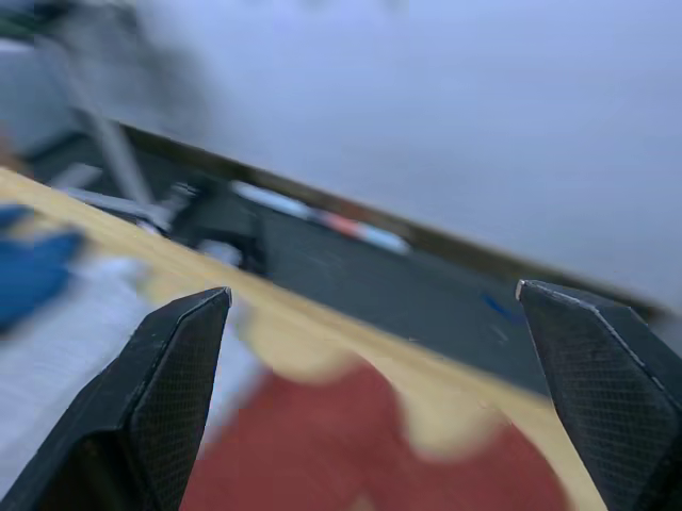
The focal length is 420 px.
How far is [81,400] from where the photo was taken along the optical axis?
61 millimetres

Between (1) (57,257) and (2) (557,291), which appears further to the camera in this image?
(1) (57,257)

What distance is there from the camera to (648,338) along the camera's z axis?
0.224 feet

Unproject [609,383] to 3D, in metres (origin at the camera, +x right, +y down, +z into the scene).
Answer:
(0.045, 0.022, 0.070)

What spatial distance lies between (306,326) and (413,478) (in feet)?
0.381

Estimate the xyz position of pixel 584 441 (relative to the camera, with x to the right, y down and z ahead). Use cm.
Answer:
(4.5, 3.5, 7.8)

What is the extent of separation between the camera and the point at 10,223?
0.356 m

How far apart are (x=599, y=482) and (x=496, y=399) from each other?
18.1 centimetres

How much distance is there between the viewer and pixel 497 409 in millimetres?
238

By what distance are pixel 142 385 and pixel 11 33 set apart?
3.904ft

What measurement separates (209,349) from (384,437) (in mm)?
167

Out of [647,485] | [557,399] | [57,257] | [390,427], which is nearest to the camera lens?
[647,485]

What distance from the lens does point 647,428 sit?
6.1 cm

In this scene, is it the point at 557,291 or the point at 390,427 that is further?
the point at 390,427

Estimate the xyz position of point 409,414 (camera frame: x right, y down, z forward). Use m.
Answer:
(0.038, 0.092, 0.237)

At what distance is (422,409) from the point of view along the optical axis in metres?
0.239

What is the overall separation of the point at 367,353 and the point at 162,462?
21.0 centimetres

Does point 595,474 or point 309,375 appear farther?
point 309,375

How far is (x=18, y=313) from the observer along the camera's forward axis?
0.283m

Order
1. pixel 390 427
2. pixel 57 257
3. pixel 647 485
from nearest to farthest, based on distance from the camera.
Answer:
pixel 647 485 → pixel 390 427 → pixel 57 257

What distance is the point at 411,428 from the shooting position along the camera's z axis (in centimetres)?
23.1

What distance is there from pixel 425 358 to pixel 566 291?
18.4cm

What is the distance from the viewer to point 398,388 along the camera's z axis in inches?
9.82
